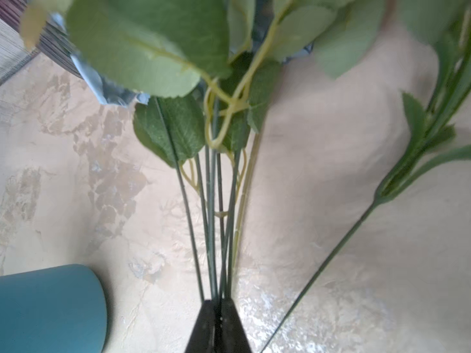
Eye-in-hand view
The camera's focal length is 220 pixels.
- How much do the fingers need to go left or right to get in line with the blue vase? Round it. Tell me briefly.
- 15 centimetres left to line up with the blue vase.
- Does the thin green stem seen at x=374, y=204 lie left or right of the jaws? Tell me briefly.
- Pretty sure it's right.
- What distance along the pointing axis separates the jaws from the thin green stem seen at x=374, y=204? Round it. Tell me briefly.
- 5 centimetres forward.
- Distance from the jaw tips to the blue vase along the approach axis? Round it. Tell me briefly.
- Around 3 centimetres to go.
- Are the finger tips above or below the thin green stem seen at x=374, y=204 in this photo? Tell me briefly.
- In the photo, the finger tips are below the thin green stem seen at x=374, y=204.
